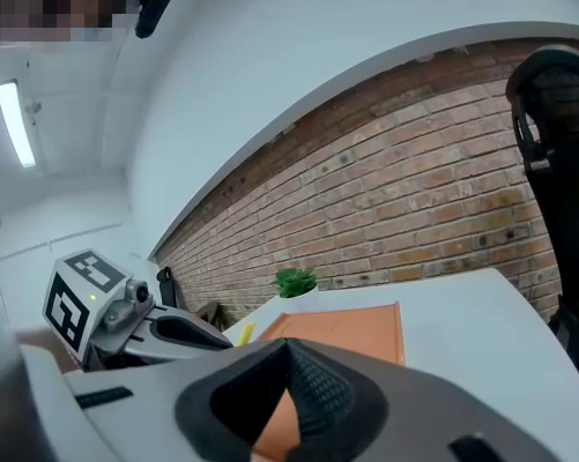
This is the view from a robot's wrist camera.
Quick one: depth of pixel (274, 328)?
320mm

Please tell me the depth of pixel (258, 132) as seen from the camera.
692mm

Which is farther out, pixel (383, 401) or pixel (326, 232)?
Pixel (326, 232)

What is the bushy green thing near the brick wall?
A small potted plant

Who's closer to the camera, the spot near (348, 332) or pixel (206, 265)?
The spot near (348, 332)

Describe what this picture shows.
A tilted wide-angle view past a grey gripper shows a white table with an orange tray or mat and a small green plant, another gripper-like device with black-and-white square markers on the left, and a brick wall behind.

